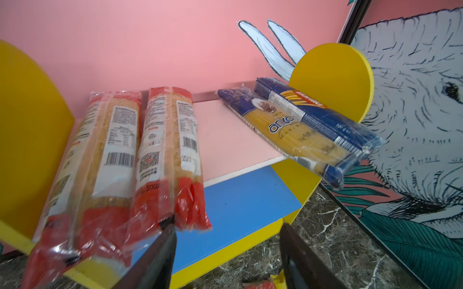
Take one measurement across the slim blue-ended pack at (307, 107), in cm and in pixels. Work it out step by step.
Physical span ~ 26.1 cm
Edges: (260, 77), (376, 151)
Span in pixels = sqrt((376 - 260)**2 + (151 - 77)**2) = 138 px
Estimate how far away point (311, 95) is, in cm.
39.7
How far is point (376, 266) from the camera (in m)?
0.525
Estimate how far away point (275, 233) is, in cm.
56.6
